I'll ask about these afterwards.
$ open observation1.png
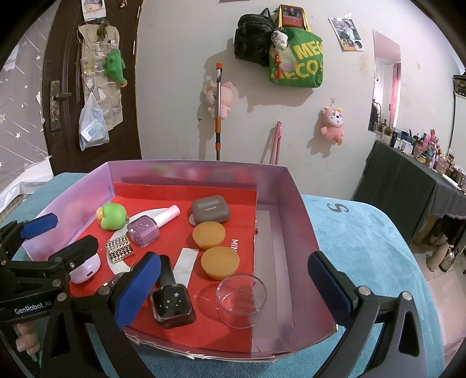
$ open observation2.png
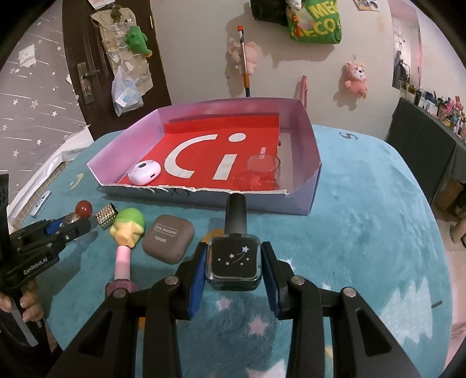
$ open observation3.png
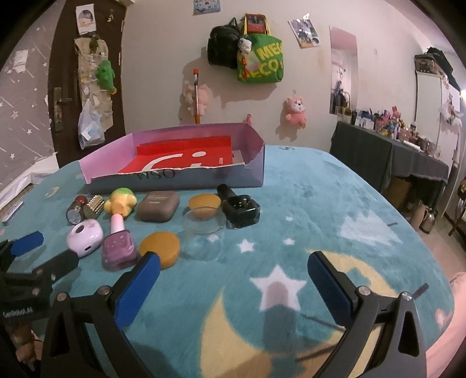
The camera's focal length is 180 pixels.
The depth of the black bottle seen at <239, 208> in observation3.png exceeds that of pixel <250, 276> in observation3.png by 0.048 meters.
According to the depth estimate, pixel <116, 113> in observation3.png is 1.079 meters from the camera.
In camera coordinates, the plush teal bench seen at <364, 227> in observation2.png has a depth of 0.157 meters.
